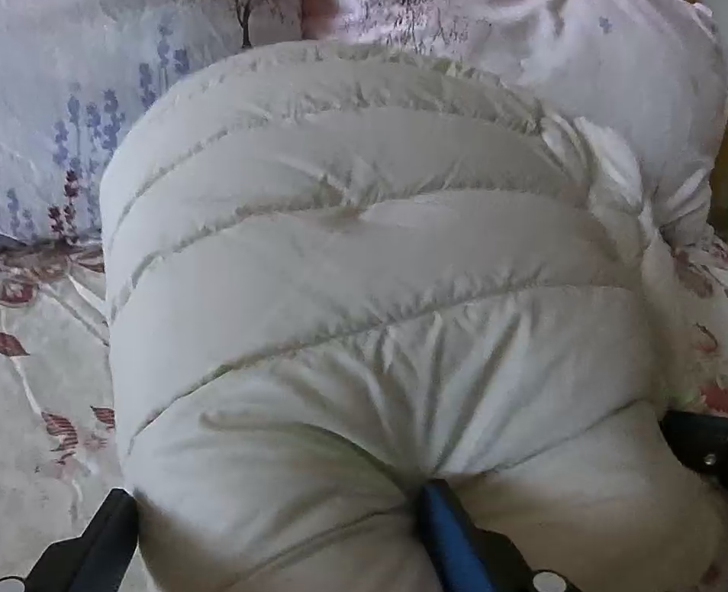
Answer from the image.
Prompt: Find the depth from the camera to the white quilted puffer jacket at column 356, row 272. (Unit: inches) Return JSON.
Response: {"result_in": 4.5}

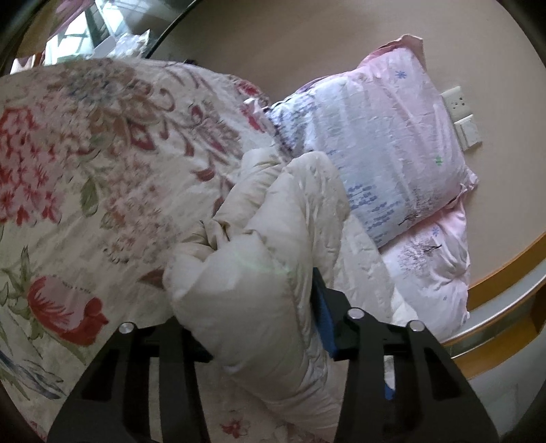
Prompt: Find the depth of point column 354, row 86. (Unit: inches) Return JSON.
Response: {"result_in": 12.6}

